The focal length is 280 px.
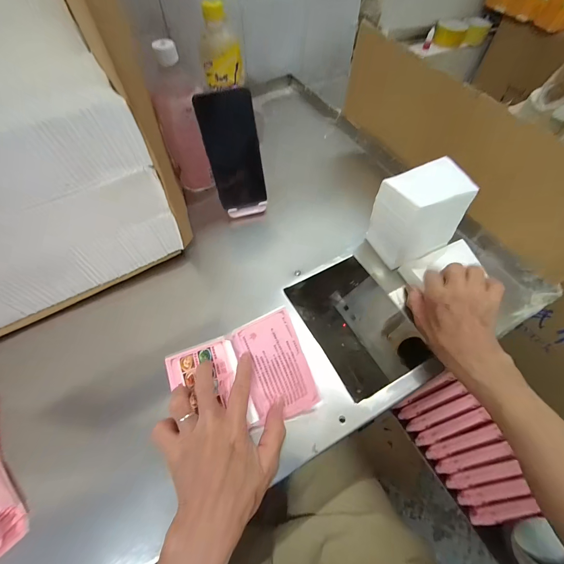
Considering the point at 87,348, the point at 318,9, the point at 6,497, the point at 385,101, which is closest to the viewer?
the point at 6,497

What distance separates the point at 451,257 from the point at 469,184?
109 millimetres

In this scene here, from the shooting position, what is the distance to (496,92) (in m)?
0.903

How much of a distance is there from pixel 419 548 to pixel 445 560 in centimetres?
61.8

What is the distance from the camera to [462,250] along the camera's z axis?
40.3 centimetres

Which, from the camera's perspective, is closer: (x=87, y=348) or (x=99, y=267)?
(x=99, y=267)

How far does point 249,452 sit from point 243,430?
0.019 meters

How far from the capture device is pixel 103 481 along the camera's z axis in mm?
628

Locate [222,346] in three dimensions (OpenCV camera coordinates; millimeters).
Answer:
(-74, 80, 343)

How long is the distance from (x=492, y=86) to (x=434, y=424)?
3.609 ft

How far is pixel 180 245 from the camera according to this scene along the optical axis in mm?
407

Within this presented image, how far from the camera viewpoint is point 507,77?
0.864 m

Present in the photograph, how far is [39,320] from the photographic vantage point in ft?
1.205

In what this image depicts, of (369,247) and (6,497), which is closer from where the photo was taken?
(6,497)

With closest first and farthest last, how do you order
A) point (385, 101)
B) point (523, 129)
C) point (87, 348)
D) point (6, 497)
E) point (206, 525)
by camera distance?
point (206, 525) → point (6, 497) → point (523, 129) → point (385, 101) → point (87, 348)

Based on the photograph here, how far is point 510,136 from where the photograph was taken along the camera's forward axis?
0.336 m

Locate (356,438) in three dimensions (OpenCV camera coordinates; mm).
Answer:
(121, 254, 449)

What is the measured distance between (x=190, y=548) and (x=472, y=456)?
330 millimetres

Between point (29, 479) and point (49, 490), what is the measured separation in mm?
57

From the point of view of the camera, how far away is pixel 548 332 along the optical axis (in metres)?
0.487

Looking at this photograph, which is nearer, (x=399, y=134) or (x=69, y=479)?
(x=399, y=134)

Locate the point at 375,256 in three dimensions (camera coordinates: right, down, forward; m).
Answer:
(0.143, -0.039, 0.423)

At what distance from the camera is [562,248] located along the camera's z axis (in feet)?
1.092
